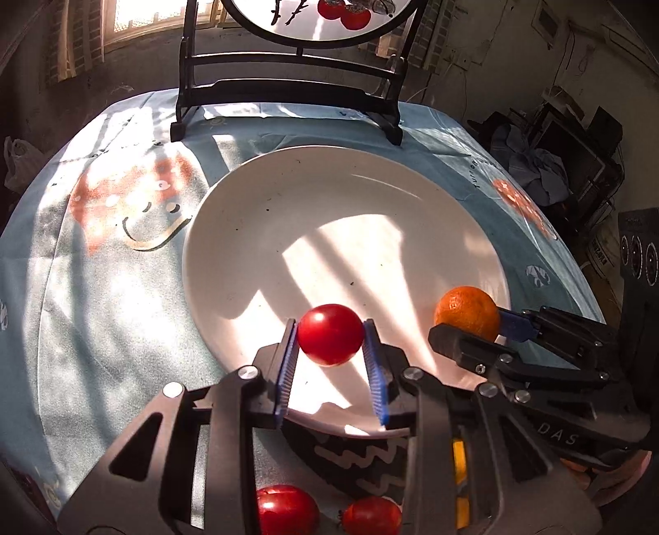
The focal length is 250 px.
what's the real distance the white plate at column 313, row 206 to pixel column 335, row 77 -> 91.8cm
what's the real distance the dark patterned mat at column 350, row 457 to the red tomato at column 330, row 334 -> 8.7cm
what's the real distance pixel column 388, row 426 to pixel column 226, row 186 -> 19.1cm
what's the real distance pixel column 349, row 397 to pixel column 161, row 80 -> 110.0cm
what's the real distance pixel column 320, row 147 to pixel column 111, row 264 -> 22.7cm
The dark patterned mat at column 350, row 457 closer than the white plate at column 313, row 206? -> yes
